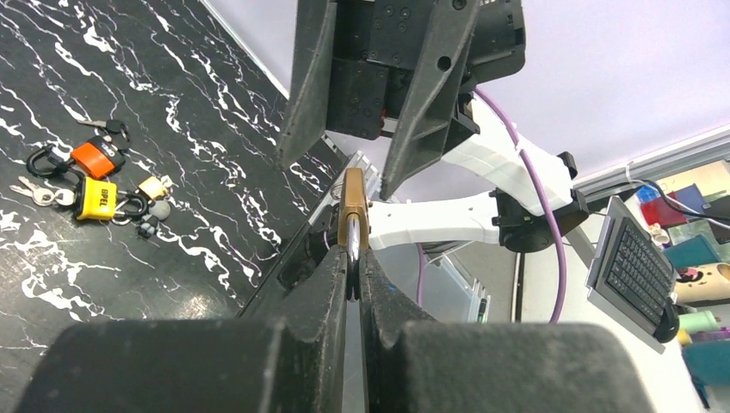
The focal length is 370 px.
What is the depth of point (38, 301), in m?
0.392
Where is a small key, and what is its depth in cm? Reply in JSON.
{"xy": [41, 195], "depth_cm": 42.3}
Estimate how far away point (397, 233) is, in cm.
55.7
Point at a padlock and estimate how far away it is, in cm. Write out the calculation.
Pixel: (97, 193)
Edges: (111, 182), (111, 218)
Span in the image = 218 - 182 = 36 px
Physical span ≈ 4.5 cm
Depth = focal length × physical span / span in the image = 370 × 4.5 / 36 = 46.2 cm
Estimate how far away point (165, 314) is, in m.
0.474
